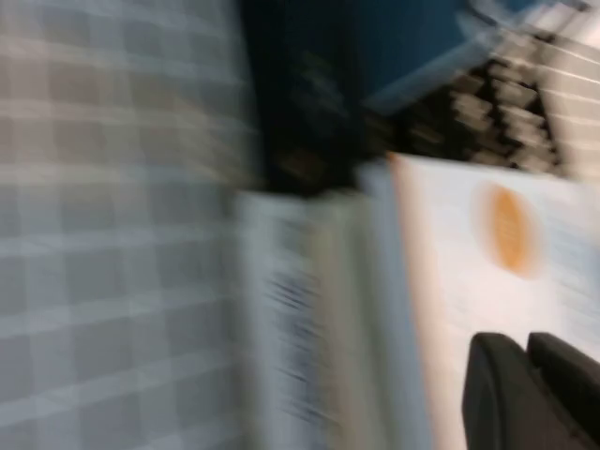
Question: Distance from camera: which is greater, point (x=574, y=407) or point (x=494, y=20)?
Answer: point (x=494, y=20)

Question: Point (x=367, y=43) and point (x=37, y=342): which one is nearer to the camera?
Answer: point (x=37, y=342)

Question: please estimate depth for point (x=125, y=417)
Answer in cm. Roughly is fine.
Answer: 29 centimeters

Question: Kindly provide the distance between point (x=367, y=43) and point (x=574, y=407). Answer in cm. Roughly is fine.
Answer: 28 centimeters

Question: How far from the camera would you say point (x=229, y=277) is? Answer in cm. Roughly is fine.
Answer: 36 centimeters

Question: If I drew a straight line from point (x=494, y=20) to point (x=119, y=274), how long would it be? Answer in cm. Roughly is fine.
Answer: 24 centimeters

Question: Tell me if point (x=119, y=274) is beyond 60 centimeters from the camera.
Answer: no

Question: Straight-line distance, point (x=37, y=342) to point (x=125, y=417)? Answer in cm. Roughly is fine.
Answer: 6 centimeters

